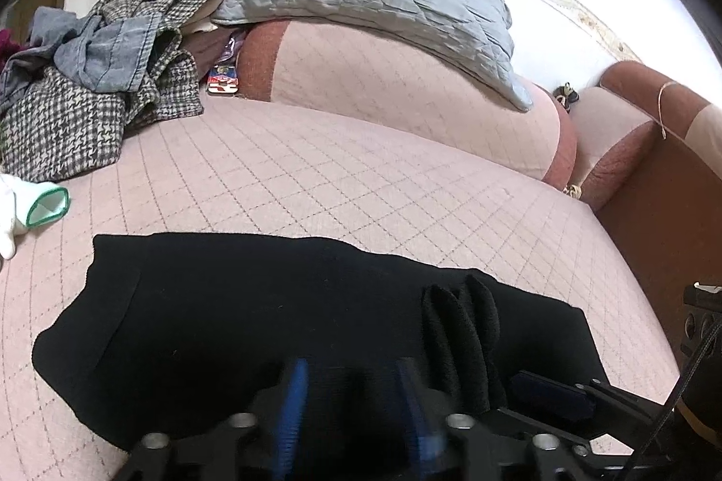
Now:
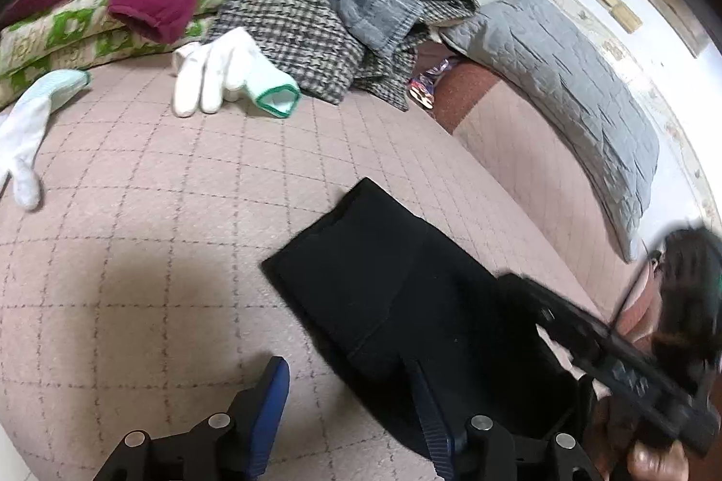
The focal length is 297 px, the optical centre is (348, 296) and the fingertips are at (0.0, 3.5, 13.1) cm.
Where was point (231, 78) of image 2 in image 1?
[5, 224]
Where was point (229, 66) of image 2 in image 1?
[0, 216]
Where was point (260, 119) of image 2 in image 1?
[45, 233]
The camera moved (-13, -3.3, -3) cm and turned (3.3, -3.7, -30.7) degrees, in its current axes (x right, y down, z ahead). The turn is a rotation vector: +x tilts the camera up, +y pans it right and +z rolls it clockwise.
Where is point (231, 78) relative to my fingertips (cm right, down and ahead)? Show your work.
In image 1: (5, 224)
Lens distortion: too large to triangulate
Depth ~ 16.6 cm
Right of the camera ~ -8.8 cm
Down from the camera ~ -16.3 cm
Offset = (right, down, depth) - fingertips = (-8.8, -16.3, 16.6) - (0.0, 3.5, 13.1) = (-8.8, -19.8, 3.5) cm
Would the fingertips close on that exact spot? no
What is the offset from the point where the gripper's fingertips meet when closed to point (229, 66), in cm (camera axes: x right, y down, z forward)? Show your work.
In image 1: (0, 216)
Lens distortion: too large to triangulate
Depth ~ 16.2 cm
Right of the camera ~ -9.1 cm
Down from the camera ~ -17.5 cm
Offset = (right, down, depth) - fingertips = (-9.1, -17.5, 16.2) - (0.0, 3.5, 13.1) = (-9.1, -21.0, 3.1) cm
Would the fingertips close on that exact spot? no
